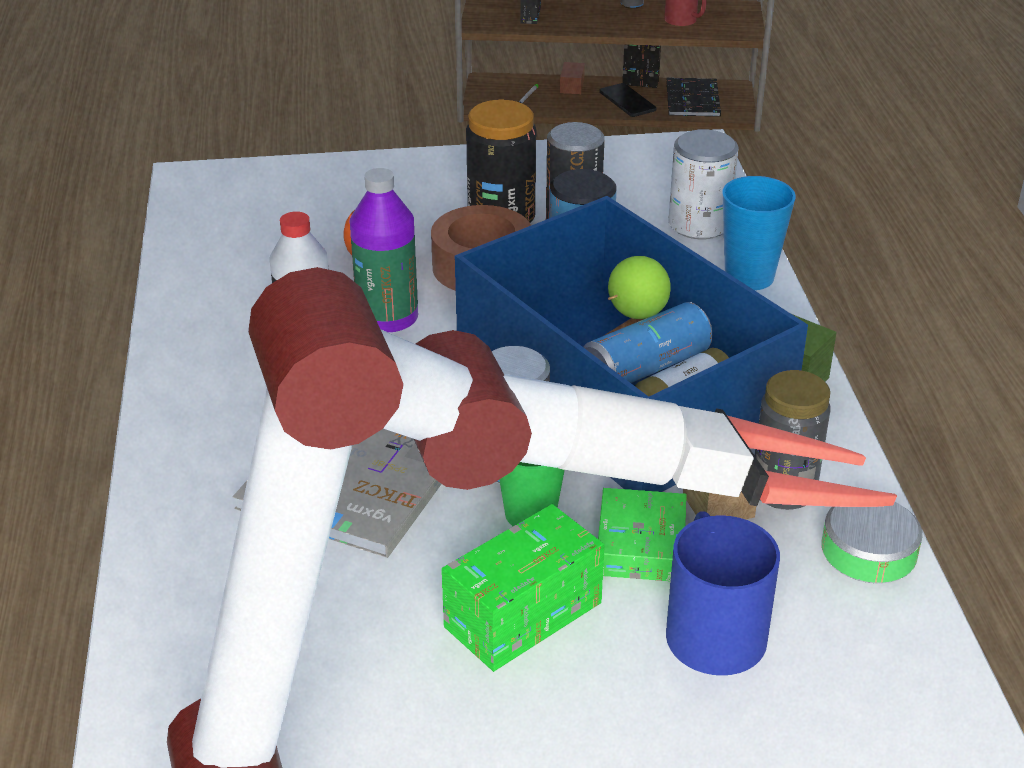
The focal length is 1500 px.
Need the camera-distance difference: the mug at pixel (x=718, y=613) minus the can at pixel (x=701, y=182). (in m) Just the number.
-0.53

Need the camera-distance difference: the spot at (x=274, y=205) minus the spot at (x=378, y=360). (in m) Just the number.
1.04

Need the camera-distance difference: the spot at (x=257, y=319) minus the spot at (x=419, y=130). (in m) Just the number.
-2.61

